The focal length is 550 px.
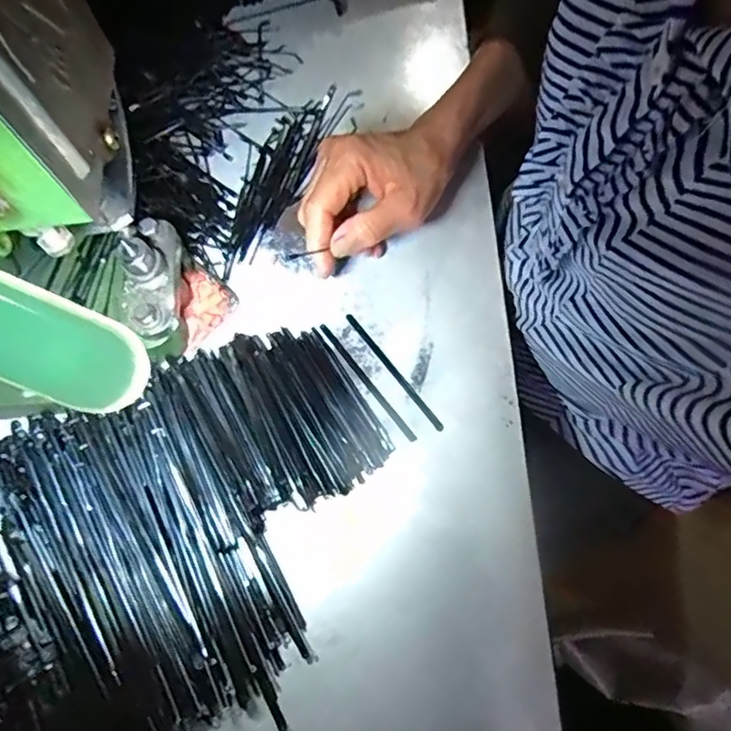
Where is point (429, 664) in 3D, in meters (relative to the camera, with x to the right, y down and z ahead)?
(0.037, 0.171, 0.303)

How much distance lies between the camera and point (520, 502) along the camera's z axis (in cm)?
33.1

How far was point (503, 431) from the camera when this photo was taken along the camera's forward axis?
0.347 meters

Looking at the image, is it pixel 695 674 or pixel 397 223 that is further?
pixel 695 674

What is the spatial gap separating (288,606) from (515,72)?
1.231 feet

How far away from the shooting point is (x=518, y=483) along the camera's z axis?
33.6cm

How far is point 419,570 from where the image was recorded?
1.062ft

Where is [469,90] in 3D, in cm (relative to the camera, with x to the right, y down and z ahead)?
(7.0, -18.1, 38.0)

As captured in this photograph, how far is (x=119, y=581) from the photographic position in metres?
0.308

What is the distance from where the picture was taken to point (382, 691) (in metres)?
0.298

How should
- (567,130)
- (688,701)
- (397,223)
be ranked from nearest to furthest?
(567,130) < (397,223) < (688,701)

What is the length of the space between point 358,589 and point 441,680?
6.9 centimetres

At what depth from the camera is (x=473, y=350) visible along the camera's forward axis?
365 mm

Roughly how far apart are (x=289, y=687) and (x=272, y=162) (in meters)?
0.357

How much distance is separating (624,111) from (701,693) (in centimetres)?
50.7

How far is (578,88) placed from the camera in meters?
0.244

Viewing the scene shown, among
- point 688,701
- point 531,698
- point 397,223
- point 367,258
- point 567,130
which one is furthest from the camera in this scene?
point 688,701

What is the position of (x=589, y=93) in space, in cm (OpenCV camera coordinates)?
(9.5, -11.4, 23.9)

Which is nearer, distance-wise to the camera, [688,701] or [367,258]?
[367,258]

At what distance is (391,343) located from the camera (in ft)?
1.226

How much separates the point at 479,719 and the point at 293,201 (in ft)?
1.177

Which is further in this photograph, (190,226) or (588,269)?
(190,226)

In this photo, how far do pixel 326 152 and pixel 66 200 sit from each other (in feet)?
0.575
